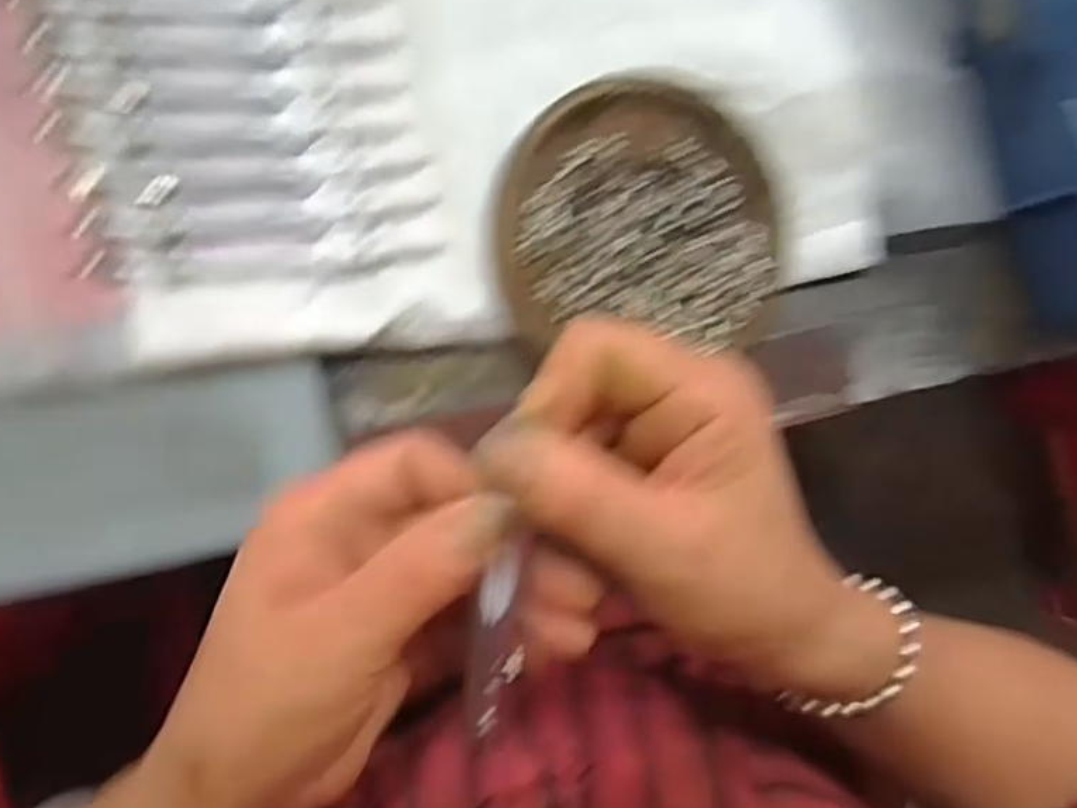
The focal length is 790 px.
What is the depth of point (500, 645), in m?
0.222
